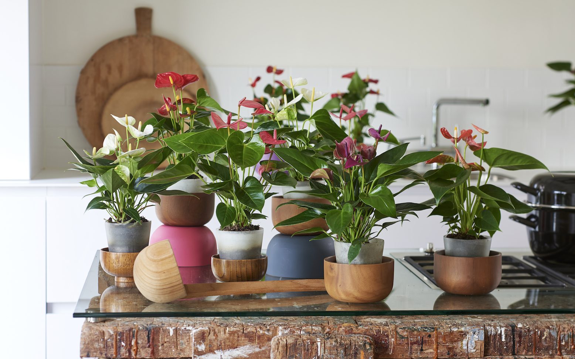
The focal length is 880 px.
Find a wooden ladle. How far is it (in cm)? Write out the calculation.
Pixel: (173, 288)
Opposite edges: (133, 273), (323, 290)
Apparent size = sqrt((323 - 133)^2 + (290 - 273)^2) = 191 px
Actual size ≈ 35.4 cm
Distance from the camera = focal length * actual size / apparent size = 880 * 35.4 / 191 = 163.1 cm
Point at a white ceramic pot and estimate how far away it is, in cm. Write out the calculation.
Pixel: (467, 247)
Opposite edges: (443, 244), (490, 247)
Apparent size = sqrt((490 - 443)^2 + (247 - 244)^2) = 47 px
Actual size ≈ 9.3 cm
Distance from the camera = focal length * actual size / apparent size = 880 * 9.3 / 47 = 174.1 cm
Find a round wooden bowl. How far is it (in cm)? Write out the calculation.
Pixel: (359, 280)
Opposite edges: (323, 279), (393, 281)
Apparent size = sqrt((393 - 323)^2 + (281 - 279)^2) = 70 px
Actual size ≈ 13.0 cm
Distance from the camera = focal length * actual size / apparent size = 880 * 13.0 / 70 = 163.4 cm
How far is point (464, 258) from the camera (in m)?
1.710
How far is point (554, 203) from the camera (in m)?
2.068
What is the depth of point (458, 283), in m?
1.717
